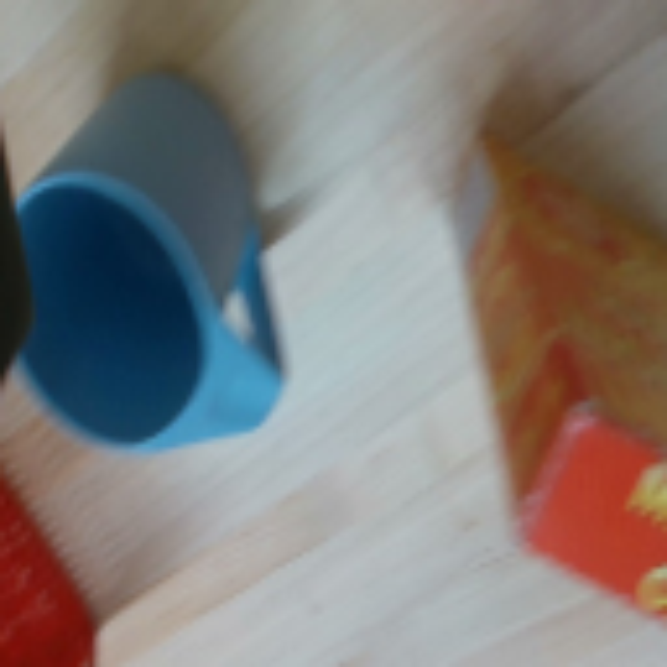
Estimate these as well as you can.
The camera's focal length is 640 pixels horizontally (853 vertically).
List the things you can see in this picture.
A blue mug, a red and orange-yellow box-like package, a red object at the lower left, a dark shape at the left edge and a light wooden surface.
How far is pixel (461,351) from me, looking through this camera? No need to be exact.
34 cm.
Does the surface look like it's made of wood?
Yes, it looks like light-coloured wood.
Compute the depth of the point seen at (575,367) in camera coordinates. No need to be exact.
18 cm.
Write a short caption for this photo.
A blurry close-up of a blue mug lying on its side on a pale wooden surface, with colourful packaging nearby.
